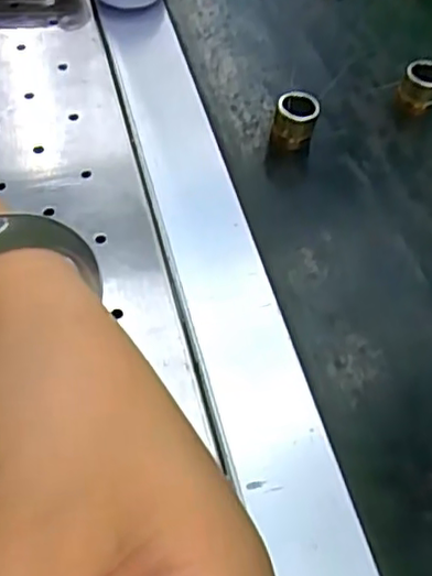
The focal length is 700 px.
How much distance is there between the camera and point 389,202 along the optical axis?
323 millimetres

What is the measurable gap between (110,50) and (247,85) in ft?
0.239

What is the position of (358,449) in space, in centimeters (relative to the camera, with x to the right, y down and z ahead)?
(5.0, 5.8, 25.1)

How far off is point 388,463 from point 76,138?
7.75 inches

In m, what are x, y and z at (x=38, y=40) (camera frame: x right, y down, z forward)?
(-0.093, -0.129, 0.356)

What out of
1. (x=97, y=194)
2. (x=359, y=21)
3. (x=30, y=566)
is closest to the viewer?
(x=30, y=566)

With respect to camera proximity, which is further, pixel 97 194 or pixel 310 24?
pixel 310 24

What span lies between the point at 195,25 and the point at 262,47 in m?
0.040

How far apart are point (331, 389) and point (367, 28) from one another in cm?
22.3

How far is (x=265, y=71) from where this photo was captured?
359 mm

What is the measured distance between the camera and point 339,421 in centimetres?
25.8

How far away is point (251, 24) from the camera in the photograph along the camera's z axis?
1.231 feet

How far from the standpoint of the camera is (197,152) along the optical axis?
324 millimetres

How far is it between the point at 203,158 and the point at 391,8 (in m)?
0.163

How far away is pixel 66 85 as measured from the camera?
13.27 inches

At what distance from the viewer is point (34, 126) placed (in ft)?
1.061

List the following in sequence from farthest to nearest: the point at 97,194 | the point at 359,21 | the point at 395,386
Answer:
the point at 359,21
the point at 97,194
the point at 395,386

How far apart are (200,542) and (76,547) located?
25mm

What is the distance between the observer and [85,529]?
12.8 cm

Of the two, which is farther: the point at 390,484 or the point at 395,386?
the point at 395,386

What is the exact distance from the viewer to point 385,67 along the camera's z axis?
378 mm

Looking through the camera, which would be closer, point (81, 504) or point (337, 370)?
point (81, 504)

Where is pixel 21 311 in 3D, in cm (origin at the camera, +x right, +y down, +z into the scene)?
(-4.6, 0.5, 15.9)
